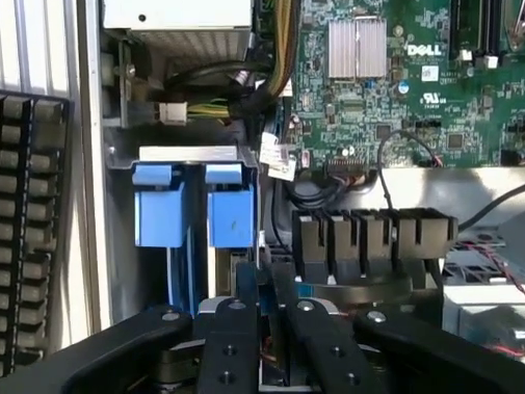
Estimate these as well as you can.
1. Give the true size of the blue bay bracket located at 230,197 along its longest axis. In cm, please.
3.9 centimetres
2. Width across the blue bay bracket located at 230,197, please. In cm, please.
2.2 centimetres
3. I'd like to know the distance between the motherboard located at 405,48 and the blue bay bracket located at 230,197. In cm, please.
21.3 centimetres
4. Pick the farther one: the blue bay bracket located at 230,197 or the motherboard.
The motherboard
